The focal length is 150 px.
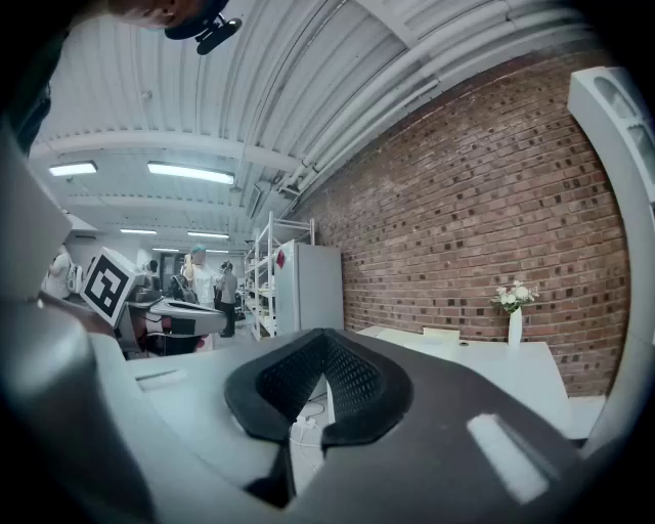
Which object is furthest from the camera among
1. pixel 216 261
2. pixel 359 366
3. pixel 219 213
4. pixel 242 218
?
pixel 216 261

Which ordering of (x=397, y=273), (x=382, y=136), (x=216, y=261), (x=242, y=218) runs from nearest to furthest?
1. (x=397, y=273)
2. (x=382, y=136)
3. (x=242, y=218)
4. (x=216, y=261)

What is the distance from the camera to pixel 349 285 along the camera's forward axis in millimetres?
1552

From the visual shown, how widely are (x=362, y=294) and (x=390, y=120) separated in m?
1.67

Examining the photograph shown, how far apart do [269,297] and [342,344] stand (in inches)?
66.42

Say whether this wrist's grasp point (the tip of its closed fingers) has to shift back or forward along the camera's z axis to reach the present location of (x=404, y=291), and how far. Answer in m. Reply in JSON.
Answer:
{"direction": "forward", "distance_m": 0.960}

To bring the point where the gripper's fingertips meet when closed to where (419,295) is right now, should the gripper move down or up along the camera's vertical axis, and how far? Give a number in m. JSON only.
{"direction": "down", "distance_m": 0.212}

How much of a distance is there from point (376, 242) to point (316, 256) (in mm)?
544

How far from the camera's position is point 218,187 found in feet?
7.81

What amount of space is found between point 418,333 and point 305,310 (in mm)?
890

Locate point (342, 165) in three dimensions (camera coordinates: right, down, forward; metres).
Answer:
(0.172, -1.133, 1.729)

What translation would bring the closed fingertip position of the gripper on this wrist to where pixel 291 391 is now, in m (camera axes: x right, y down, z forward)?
(-0.013, 0.019, -0.040)

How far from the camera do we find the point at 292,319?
1.23 meters

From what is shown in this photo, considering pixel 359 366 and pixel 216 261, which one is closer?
pixel 359 366

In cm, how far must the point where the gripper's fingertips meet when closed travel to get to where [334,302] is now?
139.8

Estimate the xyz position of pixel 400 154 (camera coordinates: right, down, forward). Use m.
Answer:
(0.613, -0.879, 1.097)

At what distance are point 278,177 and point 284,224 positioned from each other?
1031 millimetres

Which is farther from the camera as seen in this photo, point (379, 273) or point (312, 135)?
point (312, 135)

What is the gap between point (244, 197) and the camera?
2788mm

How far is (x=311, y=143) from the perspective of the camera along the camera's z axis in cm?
172.8

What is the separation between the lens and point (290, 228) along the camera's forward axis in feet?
6.44

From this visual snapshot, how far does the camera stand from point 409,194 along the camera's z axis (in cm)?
105.4

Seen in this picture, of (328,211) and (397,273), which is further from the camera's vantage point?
(328,211)

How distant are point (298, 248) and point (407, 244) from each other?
2.858ft

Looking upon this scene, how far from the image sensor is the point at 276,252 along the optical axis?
1518 millimetres

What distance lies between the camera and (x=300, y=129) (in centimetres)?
150.3

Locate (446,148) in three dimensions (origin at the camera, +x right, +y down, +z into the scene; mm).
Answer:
(831, -763, 790)
